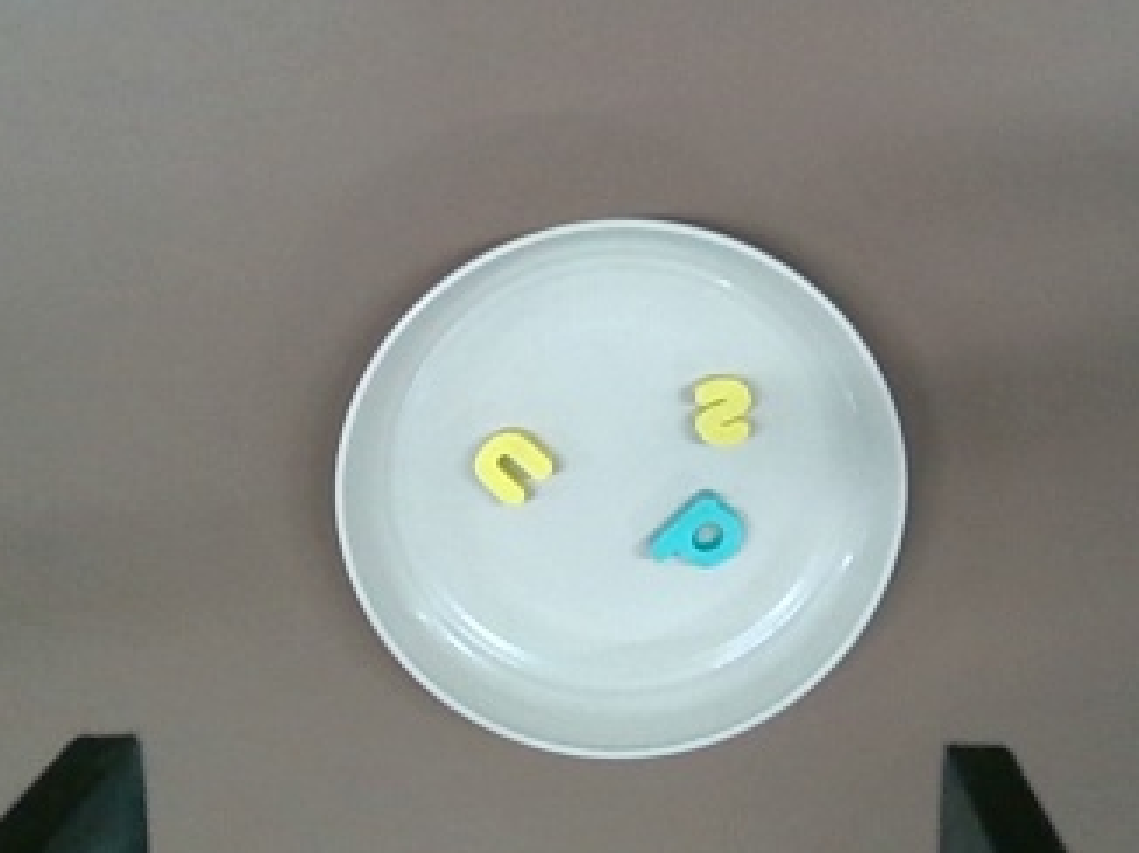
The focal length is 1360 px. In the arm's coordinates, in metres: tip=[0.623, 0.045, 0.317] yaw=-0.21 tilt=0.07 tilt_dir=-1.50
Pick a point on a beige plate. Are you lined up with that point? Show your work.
Beige plate: at (567, 679)
Going straight down, the gripper lands at: (587, 292)
Error right in the image ≈ -0.010 m
Error up in the image ≈ -0.146 m
Image right, in the arm's axes = (cos(yaw), sin(yaw)) = (cos(-0.21), sin(-0.21)) = (0.978, -0.208)
Image up, in the arm's axes = (-sin(yaw), cos(yaw)) = (0.208, 0.978)
Move = error right × image right + error up × image up = -0.010 × (0.978, -0.208) + (-0.146) × (0.208, 0.978) = (-0.040, -0.141) m
New position = tip + move = (0.623, 0.045) + (-0.040, -0.141) = (0.583, -0.096) m
Length of the move = √((-0.040)² + (-0.141)²) = 0.147 m
Lined up (within 0.02 m)? 0.147 ≥ 0.02, so no
